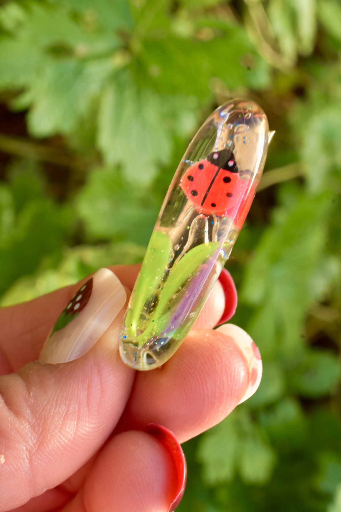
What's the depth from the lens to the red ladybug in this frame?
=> ~113mm.
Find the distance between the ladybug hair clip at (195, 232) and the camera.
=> ~113mm.
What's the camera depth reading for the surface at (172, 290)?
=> ~114mm.
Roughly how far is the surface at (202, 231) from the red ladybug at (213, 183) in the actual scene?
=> ~8mm.
